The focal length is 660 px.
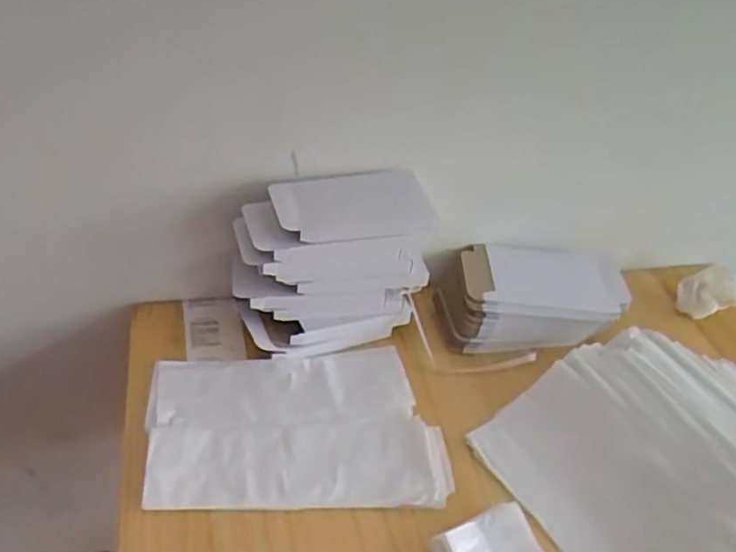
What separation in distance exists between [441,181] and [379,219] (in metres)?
0.097

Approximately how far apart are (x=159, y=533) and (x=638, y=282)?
2.012ft

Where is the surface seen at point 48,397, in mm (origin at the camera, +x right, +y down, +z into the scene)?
(-390, 149, 787)

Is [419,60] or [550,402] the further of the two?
[550,402]

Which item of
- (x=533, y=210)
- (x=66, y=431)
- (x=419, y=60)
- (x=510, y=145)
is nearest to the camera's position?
(x=419, y=60)

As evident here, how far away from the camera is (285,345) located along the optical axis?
0.671m

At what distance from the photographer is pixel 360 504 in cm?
56.4

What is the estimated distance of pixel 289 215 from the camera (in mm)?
616

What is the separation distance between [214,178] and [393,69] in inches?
9.88

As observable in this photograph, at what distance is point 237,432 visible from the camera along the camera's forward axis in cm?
60.2

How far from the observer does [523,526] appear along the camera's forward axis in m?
0.552

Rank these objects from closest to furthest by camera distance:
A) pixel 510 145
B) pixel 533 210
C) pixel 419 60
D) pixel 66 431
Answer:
pixel 419 60
pixel 510 145
pixel 533 210
pixel 66 431

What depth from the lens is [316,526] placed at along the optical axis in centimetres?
54.6

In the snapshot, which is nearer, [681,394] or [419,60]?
[419,60]

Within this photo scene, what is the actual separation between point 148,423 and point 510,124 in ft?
1.381

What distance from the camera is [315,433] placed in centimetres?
61.4

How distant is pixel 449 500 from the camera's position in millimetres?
573

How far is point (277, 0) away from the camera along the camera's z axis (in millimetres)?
491

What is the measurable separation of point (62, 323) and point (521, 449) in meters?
0.514

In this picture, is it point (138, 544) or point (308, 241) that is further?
point (308, 241)

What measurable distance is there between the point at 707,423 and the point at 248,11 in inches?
20.31

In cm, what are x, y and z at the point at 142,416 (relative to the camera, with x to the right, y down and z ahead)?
(-20.7, 12.9, 59.6)

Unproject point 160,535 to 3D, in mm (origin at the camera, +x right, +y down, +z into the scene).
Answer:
(-167, 209, 526)
